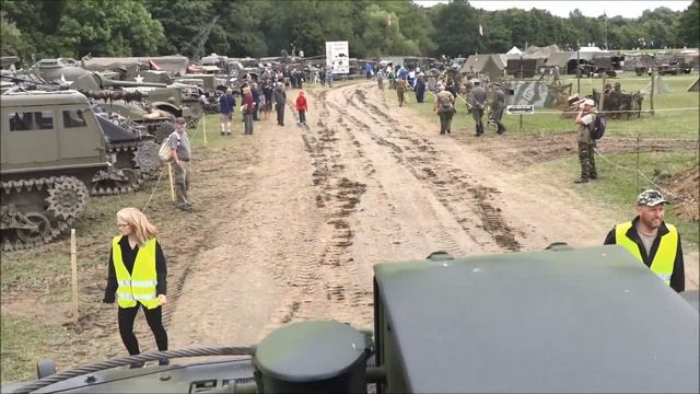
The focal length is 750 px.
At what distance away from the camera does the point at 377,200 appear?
43.4 feet

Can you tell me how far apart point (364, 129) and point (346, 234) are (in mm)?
12905

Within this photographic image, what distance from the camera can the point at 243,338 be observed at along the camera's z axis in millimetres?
7156

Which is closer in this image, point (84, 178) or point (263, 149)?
point (84, 178)

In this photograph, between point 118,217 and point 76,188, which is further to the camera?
point 76,188

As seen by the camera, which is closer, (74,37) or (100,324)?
(100,324)

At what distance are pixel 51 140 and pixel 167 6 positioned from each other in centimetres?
6179

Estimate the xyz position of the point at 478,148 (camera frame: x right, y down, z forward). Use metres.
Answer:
(3.31, -1.25, 19.19)

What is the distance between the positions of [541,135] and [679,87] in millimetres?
14823

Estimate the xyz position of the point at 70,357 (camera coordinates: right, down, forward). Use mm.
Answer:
(-2594, 1487, 6918)

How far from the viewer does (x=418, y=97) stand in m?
33.0

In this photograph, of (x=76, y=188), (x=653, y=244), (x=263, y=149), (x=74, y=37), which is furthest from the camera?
(x=74, y=37)

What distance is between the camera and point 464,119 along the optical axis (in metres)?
25.6

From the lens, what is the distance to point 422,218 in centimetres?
1186

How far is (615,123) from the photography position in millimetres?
22047

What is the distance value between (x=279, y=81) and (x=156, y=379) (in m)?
26.9

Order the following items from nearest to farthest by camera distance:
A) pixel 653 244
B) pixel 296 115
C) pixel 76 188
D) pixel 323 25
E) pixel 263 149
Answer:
1. pixel 653 244
2. pixel 76 188
3. pixel 263 149
4. pixel 296 115
5. pixel 323 25

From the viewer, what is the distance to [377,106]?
3203 cm

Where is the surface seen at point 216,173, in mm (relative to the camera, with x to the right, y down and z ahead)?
(-3017, -529, 16781)

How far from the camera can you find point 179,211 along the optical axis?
13070mm

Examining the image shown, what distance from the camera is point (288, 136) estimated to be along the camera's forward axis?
2270cm

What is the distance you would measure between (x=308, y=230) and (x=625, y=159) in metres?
8.34

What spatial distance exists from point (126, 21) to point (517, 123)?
37496 millimetres
